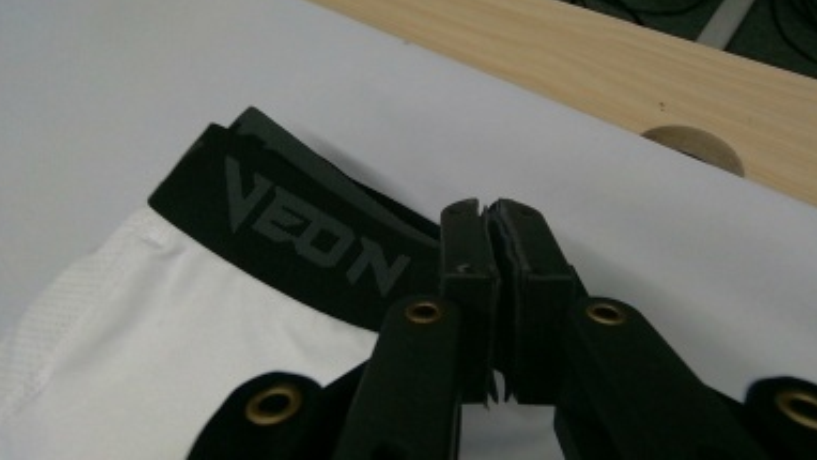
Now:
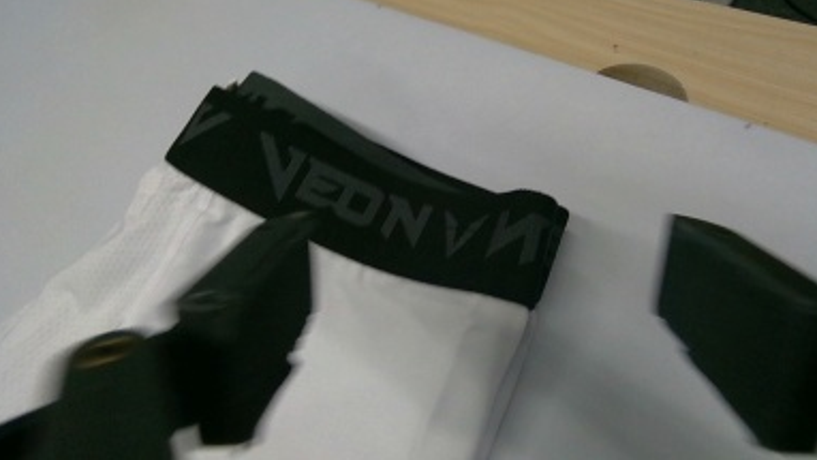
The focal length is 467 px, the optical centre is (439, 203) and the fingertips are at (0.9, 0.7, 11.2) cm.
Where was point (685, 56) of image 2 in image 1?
[739, 122]
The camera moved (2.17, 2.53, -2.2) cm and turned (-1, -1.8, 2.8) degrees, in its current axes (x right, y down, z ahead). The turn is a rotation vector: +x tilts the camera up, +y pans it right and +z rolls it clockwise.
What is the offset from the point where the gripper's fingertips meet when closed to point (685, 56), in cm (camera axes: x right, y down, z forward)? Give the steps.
In image 1: (739, 122)
Lens distortion: small
Without the rotation = (739, 122) rotated by (1, 1.8, -2.8) degrees = (757, 96)
Parallax in x = 757 - 685 = 72 px
Pixels from centre = 757 - 439 = 318 px
Depth = (focal length × move right - pixels from centre × move ahead) / parallax = (467 × 2.17 - 318 × (-2.2)) / 72 = (1013.39 - (-699.6)) / 72 = 1712.99 / 72 = 23.8 cm
Right of the camera = (x - centre x) × depth / focal length = (685 - 439) × 23.8 / 467 = 12.5 cm
Down from the camera = (y - centre y) × depth / focal length = (56 - 203) × 23.8 / 467 = -7.5 cm
From the fingertips = (right, down, depth) - fingertips = (12.5, -7.5, 23.8) - (0.9, 0.7, 11.2) = (11.6, -8.2, 12.6) cm
Would the fingertips close on that exact spot? no
